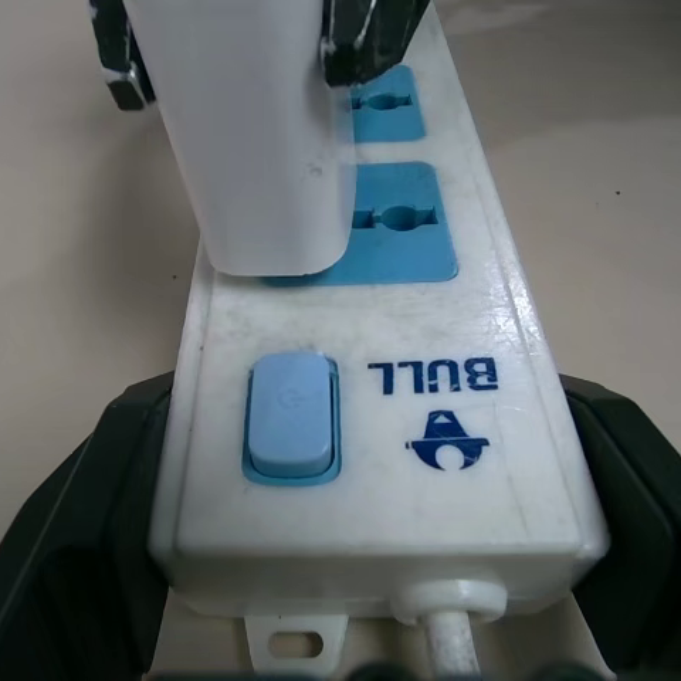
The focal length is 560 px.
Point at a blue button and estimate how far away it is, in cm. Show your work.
Pixel: (290, 419)
Edges: (290, 352), (290, 478)
Apparent span = 478 - 352 = 126 px
Real span ~ 1.8 cm
Depth = focal length * real span / apparent span = 560 * 1.8 / 126 = 8.0 cm
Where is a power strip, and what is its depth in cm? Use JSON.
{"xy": [371, 396], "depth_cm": 7.8}
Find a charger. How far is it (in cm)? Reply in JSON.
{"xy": [250, 142], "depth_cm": 6.8}
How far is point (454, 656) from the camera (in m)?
0.069
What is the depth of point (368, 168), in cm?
10.7
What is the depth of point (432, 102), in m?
0.121
